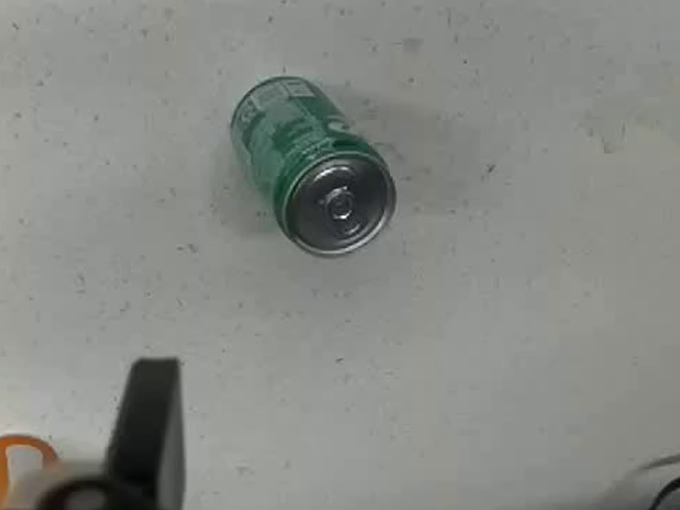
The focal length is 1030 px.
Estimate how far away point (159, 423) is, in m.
0.14
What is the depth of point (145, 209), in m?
0.56
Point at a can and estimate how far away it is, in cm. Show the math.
Position in the image: (314, 166)
Edges: (264, 195), (356, 134)
Apparent span = √((356 - 264)² + (195 - 134)²) = 110 px
Actual span ≈ 5.1 cm
Depth = focal length × actual span / apparent span = 1030 × 5.1 / 110 = 47.8 cm
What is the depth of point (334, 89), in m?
0.55
